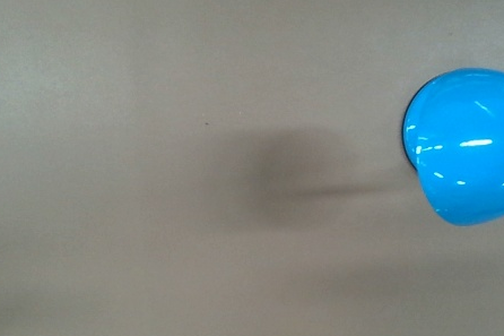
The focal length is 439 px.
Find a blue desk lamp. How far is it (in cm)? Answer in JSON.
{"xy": [475, 147], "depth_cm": 29.9}
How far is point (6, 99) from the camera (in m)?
0.516
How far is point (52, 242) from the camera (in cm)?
54.9
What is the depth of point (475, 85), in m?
0.300
